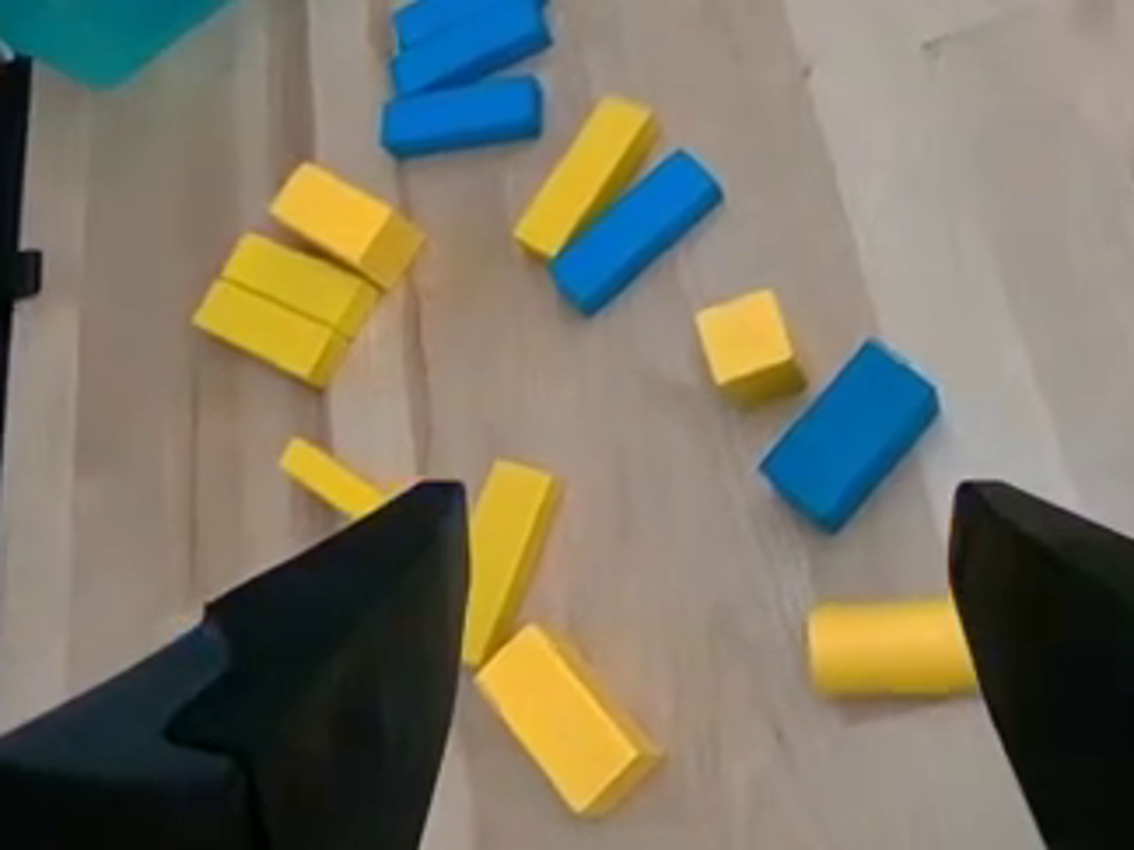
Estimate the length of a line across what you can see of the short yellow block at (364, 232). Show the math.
True span ≈ 6.8 cm
Opposite edges: (283, 182), (408, 260)
Span in pixels = √((408 − 283)² + (260 − 182)²) = 147 px
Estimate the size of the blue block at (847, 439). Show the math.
True span ≈ 6.1 cm
Opposite edges: (794, 501), (911, 367)
Span in pixels = √((911 − 794)² + (501 − 367)²) = 178 px
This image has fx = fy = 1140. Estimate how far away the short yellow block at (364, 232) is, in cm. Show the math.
Distance from the camera = focal length × true span / span in pixels = 1140 × 6.8 / 147 = 52.7 cm
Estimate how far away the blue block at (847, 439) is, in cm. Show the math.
Distance from the camera = focal length × true span / span in pixels = 1140 × 6.1 / 178 = 39.1 cm
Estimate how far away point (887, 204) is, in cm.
44.2
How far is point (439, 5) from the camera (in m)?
0.54
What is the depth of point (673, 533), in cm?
42.1
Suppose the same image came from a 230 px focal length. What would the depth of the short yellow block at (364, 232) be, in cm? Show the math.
Distance from the camera = focal length × true span / span in pixels = 230 × 6.8 / 147 = 10.6 cm
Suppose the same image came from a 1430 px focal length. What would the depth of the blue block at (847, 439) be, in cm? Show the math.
Distance from the camera = focal length × true span / span in pixels = 1430 × 6.1 / 178 = 49.0 cm
